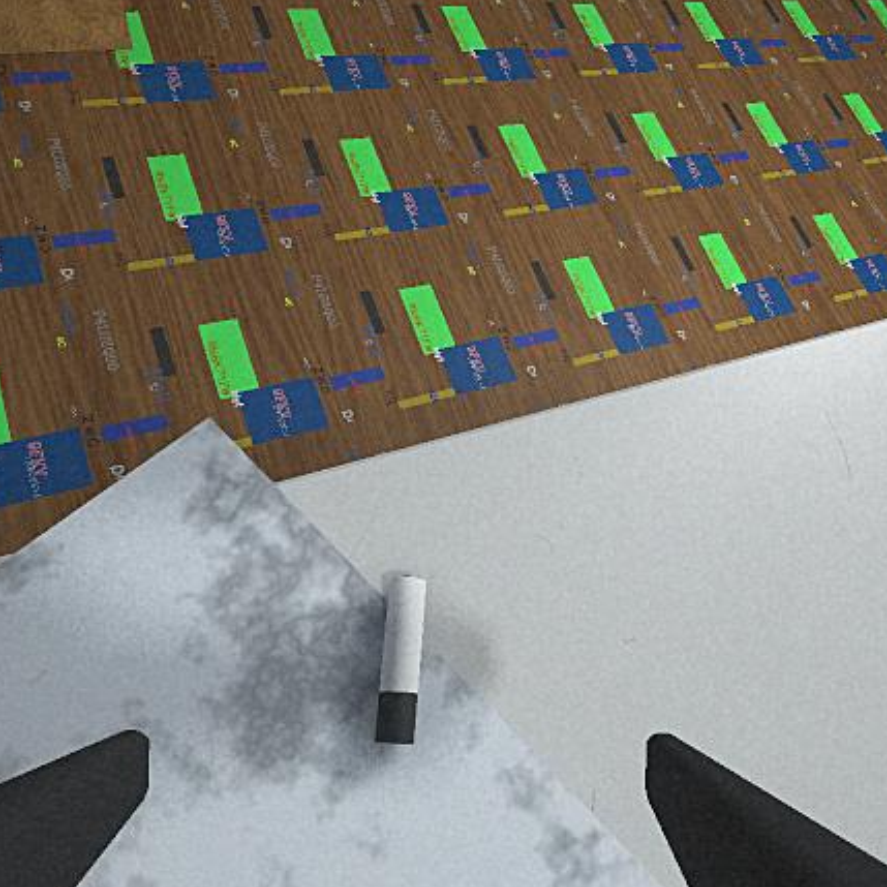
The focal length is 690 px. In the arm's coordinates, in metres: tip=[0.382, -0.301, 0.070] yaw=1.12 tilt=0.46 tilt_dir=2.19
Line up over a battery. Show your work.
Battery: pixel (402, 662)
Spot straight below the gripper: (361, 756)
Error right in the image ≈ 0.008 m
Error up in the image ≈ 0.024 m
Image right, in the arm's axes = (cos(yaw), sin(yaw)) = (cos(1.12), sin(1.12)) = (0.436, 0.900)
Image up, in the arm's axes = (-sin(yaw), cos(yaw)) = (-0.900, 0.436)
Move = error right · image right + error up · image up = 0.008 · (0.436, 0.900) + 0.024 · (-0.900, 0.436) = (-0.018, 0.018) m
Target = tip + move = (0.382, -0.301) + (-0.018, 0.018) = (0.364, -0.283) m
Length of the move = √((-0.018)² + 0.018²) = 0.025 m
Lined up before the move (within 0.02 m)? 0.025 ≥ 0.02, so no
